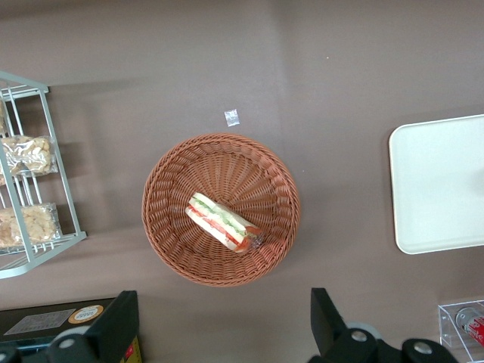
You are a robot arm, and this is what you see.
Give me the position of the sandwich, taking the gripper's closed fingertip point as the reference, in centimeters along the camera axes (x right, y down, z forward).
(0.1, 2.7, 32.1)

